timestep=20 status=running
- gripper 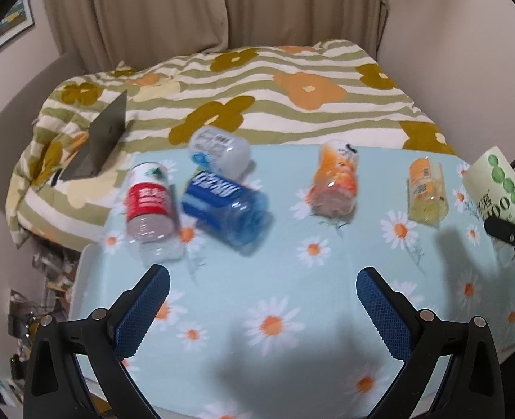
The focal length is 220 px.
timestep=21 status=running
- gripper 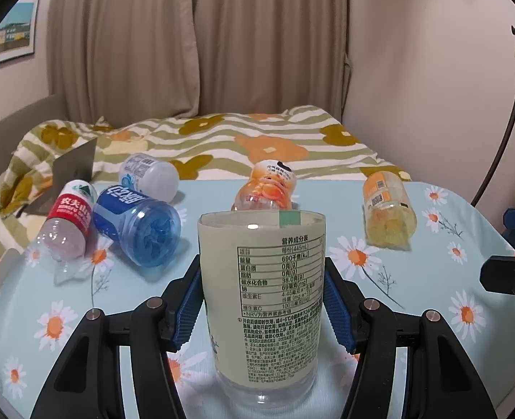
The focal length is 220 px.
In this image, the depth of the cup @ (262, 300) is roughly 7.6 centimeters.
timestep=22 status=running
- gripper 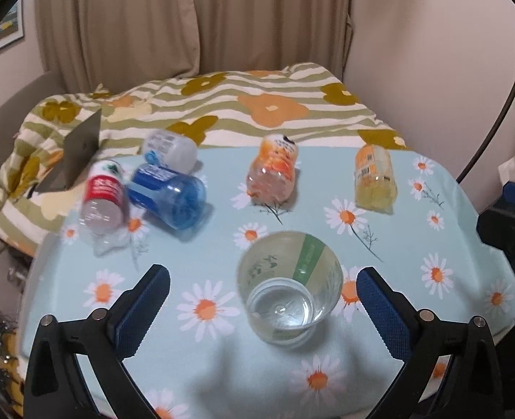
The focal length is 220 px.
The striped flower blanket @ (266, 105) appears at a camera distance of 84.4 centimeters.
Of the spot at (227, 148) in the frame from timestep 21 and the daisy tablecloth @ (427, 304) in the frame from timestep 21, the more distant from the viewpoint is the spot at (227, 148) in the frame from timestep 21.
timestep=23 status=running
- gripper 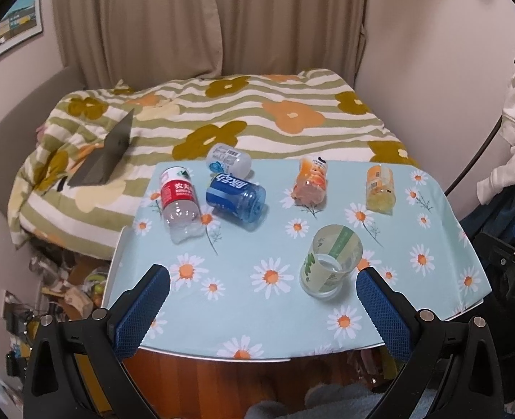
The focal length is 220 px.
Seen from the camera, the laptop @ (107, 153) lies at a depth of 65.0 centimeters.
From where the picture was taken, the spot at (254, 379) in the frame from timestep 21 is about 8.1 centimeters away.
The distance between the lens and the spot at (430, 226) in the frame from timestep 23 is 37.1 centimeters.
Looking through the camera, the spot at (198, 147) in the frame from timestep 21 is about 82.5 centimeters away.
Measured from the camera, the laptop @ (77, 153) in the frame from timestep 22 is 57.8 centimeters away.
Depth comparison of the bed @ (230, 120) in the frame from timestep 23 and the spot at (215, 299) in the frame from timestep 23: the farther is the bed @ (230, 120) in the frame from timestep 23.
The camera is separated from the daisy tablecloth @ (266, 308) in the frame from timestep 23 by 29.6 centimeters.
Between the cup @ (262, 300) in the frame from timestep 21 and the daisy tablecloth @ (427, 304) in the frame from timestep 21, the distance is 19.3 centimeters.
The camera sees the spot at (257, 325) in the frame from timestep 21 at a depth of 7.7 centimeters.
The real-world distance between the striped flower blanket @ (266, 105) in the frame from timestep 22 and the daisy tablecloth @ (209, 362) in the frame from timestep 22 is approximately 88.5 centimeters.
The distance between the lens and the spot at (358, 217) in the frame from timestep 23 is 39.0 centimeters.
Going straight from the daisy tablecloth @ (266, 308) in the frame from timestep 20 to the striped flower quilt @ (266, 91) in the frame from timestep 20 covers 70.1 centimeters.
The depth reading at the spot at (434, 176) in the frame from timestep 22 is 32.5 centimeters.
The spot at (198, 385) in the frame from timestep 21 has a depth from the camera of 11.6 centimeters.
